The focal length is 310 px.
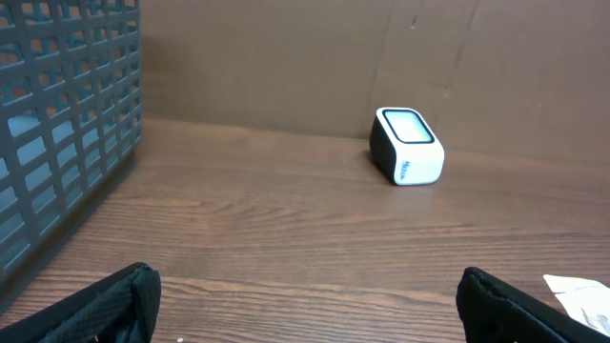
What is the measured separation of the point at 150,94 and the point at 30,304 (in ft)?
1.425

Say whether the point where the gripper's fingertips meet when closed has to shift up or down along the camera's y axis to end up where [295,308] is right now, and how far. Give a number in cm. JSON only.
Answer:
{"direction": "down", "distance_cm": 8.9}

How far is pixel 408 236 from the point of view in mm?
385

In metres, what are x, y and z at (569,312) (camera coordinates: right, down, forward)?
(0.222, 0.118, 0.258)

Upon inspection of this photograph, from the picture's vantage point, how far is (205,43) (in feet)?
1.802

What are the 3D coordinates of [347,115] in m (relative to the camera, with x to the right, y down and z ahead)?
(0.083, -0.113, 0.615)

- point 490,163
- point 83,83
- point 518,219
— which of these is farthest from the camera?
point 490,163

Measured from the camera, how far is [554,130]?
636 mm

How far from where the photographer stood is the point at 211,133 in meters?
0.573

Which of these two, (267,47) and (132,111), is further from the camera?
(267,47)

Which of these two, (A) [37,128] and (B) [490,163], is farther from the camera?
(B) [490,163]

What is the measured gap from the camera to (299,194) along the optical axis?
43.4 centimetres

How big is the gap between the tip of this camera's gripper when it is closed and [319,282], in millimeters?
225

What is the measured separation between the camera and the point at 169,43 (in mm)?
549

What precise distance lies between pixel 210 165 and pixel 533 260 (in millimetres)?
452

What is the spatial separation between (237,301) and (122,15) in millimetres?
318

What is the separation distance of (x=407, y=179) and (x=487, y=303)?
1.382 feet

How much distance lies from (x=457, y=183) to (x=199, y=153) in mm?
433

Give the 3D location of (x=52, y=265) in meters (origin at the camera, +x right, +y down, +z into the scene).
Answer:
(-0.235, 0.086, 0.285)

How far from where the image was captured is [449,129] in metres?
0.631

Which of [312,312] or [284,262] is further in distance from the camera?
[284,262]

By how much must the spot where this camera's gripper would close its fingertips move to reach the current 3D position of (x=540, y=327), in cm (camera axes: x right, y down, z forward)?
(4.9, -0.2, -3.3)

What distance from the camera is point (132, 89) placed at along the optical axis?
376 millimetres

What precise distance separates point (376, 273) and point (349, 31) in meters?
0.413

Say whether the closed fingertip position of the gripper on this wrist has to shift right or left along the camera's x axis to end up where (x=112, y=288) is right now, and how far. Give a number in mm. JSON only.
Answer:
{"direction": "left", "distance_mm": 47}

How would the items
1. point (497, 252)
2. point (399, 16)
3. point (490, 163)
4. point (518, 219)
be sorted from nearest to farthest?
point (497, 252), point (518, 219), point (399, 16), point (490, 163)

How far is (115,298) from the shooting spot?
77mm
